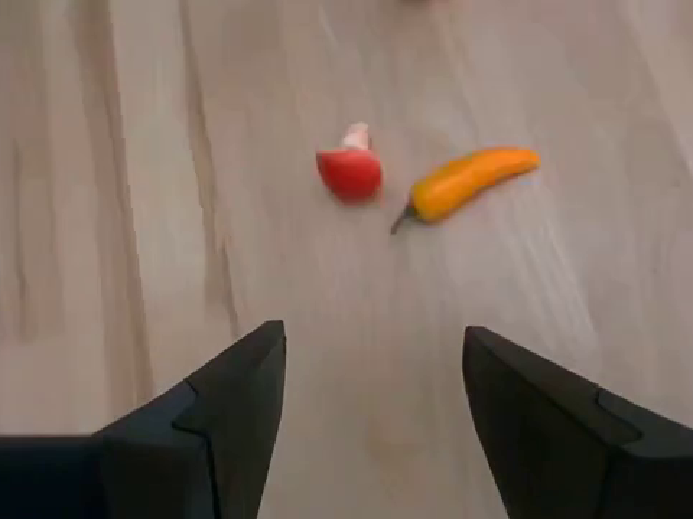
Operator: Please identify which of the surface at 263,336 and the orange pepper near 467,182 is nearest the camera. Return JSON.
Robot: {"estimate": "surface at 263,336"}
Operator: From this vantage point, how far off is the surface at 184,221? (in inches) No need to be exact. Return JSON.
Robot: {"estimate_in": 9}
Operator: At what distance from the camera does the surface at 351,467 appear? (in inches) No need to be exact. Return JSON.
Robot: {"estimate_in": 7}
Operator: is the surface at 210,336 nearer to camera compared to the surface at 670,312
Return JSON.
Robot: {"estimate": false}
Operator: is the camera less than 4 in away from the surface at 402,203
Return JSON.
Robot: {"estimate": false}
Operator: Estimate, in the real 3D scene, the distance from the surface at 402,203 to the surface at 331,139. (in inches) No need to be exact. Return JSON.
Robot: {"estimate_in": 2}
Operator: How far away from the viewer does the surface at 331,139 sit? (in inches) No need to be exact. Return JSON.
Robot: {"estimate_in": 8}
